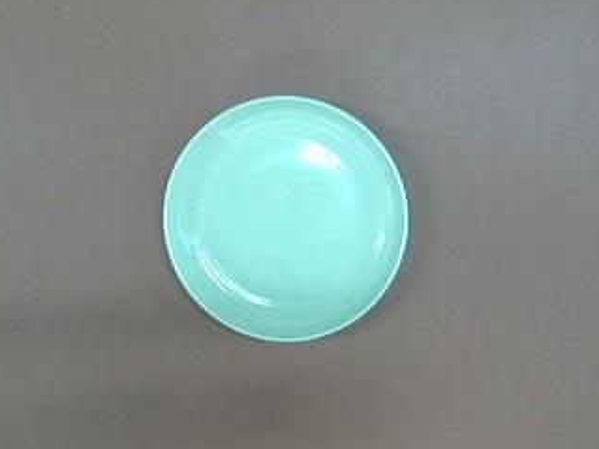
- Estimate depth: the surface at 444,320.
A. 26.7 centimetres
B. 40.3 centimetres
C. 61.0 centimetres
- C. 61.0 centimetres
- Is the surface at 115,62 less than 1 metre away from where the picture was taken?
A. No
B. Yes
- B. Yes
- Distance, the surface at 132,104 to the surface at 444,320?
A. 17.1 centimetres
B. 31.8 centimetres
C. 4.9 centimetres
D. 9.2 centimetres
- B. 31.8 centimetres
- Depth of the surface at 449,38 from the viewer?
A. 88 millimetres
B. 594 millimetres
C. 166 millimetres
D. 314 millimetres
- B. 594 millimetres
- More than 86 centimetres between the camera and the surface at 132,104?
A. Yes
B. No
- B. No
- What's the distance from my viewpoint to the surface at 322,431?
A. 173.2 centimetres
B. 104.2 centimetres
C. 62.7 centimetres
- C. 62.7 centimetres
